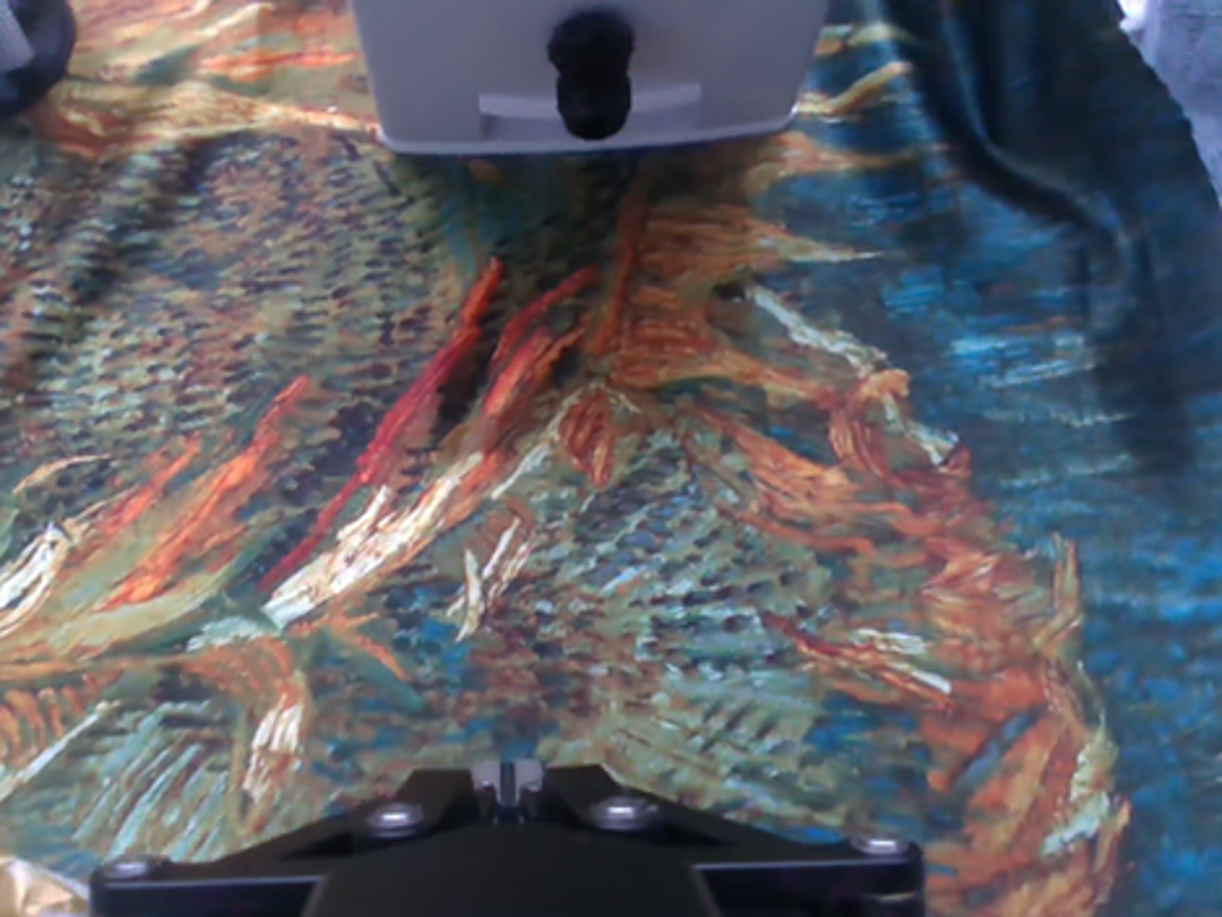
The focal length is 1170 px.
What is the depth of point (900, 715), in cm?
40.7
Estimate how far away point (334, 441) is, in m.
0.443
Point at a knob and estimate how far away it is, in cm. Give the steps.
Location: (592, 53)
Endpoints: (558, 74), (626, 74)
Apparent size = 626 − 558 = 68 px
Physical size ≈ 2.3 cm
Distance = focal length × physical size / apparent size = 1170 × 2.3 / 68 = 39.6 cm
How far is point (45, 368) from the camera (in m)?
0.452
